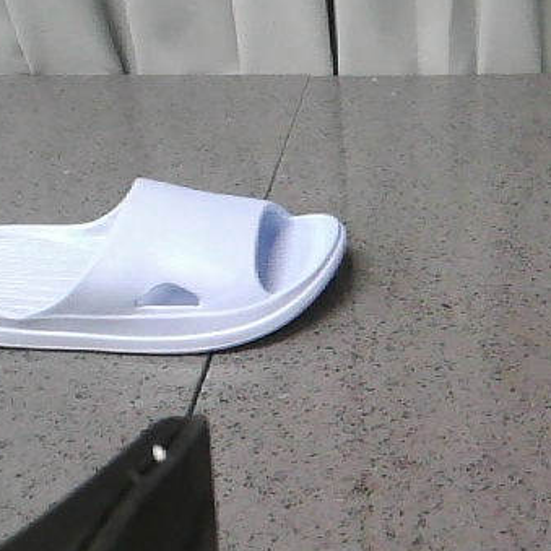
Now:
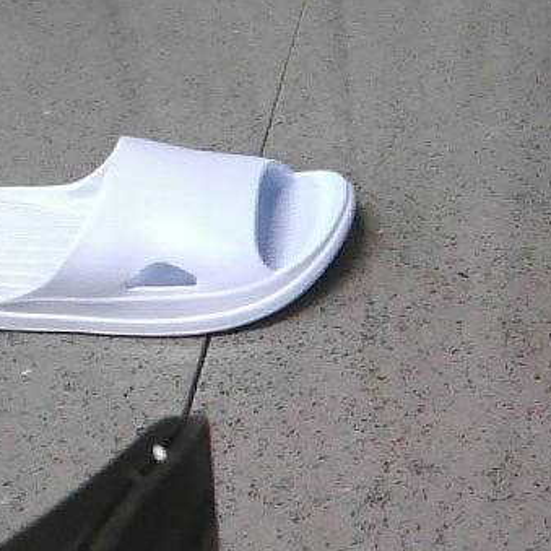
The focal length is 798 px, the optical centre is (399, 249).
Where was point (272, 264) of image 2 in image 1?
[270, 288]
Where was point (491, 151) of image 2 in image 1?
[473, 207]
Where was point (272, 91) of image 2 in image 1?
[274, 157]
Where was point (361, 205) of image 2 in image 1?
[353, 247]
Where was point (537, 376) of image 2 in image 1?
[512, 389]
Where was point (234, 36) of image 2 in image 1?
[241, 113]
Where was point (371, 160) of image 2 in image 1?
[364, 212]
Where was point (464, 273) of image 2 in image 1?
[447, 305]
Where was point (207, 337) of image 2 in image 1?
[209, 354]
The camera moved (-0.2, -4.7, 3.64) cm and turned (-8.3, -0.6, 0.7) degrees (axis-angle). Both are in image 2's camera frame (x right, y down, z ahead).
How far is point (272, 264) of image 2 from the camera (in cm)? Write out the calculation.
In image 1: (270, 288)
Lens distortion: small
With the camera's turn undone = (270, 288) rotated by (8.3, 0.6, -0.7) degrees = (278, 174)
Parallax in y = 174 - 264 = -90 px
Pixels from centre = 174 - 249 = -75 px
Depth = (focal length * move down - pixels from centre * move ahead) / parallax = (798 * (-4.7) - (-75) * 3.64) / (-90) = (-3750.6 - (-273)) / (-90) = -3477.6 / (-90) = 38.6 cm
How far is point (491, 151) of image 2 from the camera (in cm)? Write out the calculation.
In image 1: (473, 207)
Lens distortion: small
With the camera's turn undone = (473, 207) rotated by (8.3, 0.6, -0.7) degrees = (482, 88)
Parallax in y = 88 - 151 = -63 px
Pixels from centre = 88 - 249 = -161 px
Depth = (focal length * move down - pixels from centre * move ahead) / parallax = (798 * (-4.7) - (-161) * 3.64) / (-63) = (-3750.6 - (-586.04)) / (-63) = -3164.56 / (-63) = 50.2 cm
